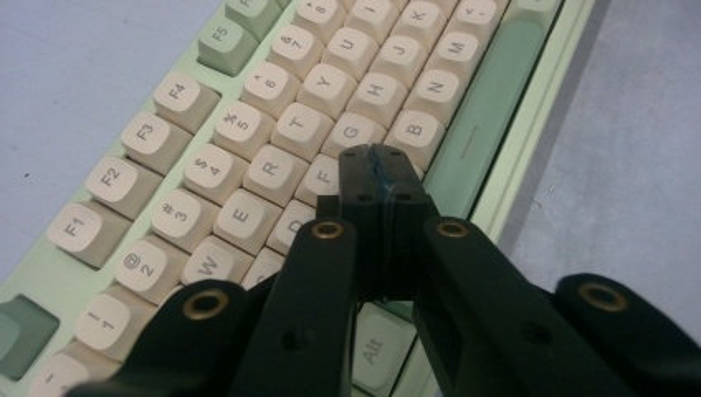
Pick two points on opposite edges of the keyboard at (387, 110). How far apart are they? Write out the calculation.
Actual size ≈ 19.9 cm
Endpoints: (46, 232), (576, 44)
Size in the image = √((576 - 46)² + (232 - 44)²) = 562 px
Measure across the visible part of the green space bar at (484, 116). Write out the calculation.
Actual size ≈ 1.7 cm
Endpoints: (462, 106), (506, 127)
Size in the image = √((506 - 462)² + (127 - 106)²) = 49 px
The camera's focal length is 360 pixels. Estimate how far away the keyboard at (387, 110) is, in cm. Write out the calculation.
Depth = focal length · actual size / size in the image = 360 · 19.9 / 562 = 12.7 cm
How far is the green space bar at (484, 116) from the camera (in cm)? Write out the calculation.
Depth = focal length · actual size / size in the image = 360 · 1.7 / 49 = 12.5 cm
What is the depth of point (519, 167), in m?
0.122
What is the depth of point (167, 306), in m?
0.060
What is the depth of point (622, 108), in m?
0.146
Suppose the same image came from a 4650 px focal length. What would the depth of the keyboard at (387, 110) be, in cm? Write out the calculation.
Depth = focal length · actual size / size in the image = 4650 · 19.9 / 562 = 164.7 cm
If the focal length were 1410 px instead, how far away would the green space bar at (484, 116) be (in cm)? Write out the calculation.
Depth = focal length · actual size / size in the image = 1410 · 1.7 / 49 = 48.9 cm
